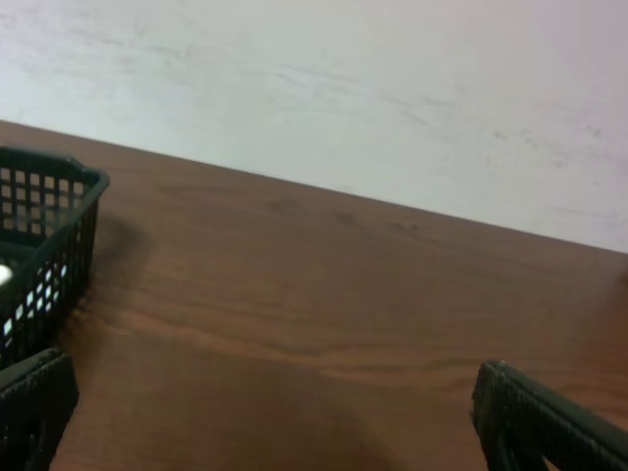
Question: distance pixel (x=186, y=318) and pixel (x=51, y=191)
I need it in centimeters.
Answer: It's about 15.7 centimeters.

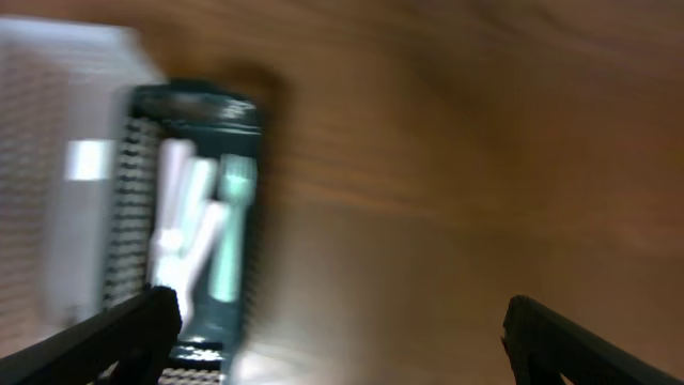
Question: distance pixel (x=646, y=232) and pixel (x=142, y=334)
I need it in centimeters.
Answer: It's about 53.0 centimeters.

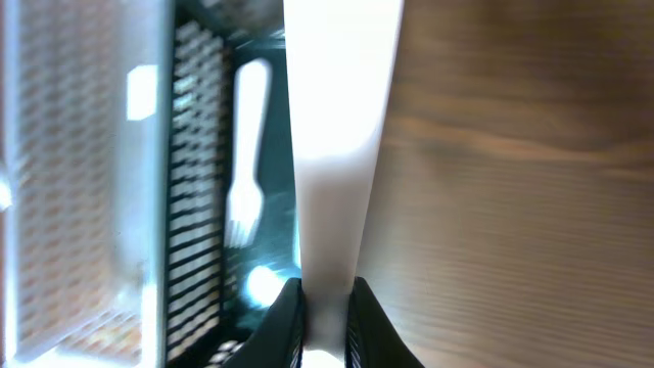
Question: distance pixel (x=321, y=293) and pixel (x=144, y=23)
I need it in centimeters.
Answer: It's about 32.5 centimeters.

